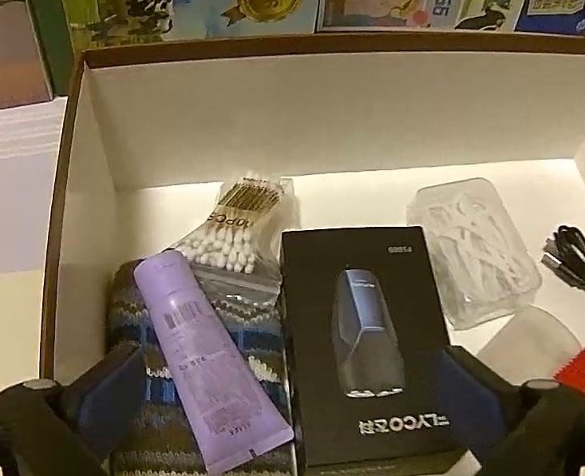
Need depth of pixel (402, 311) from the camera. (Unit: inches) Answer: Roughly 11.6 in
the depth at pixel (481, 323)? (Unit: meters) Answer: Roughly 0.340 m
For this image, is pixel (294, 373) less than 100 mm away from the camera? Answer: No
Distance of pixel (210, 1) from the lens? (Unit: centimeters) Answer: Roughly 38.3 cm
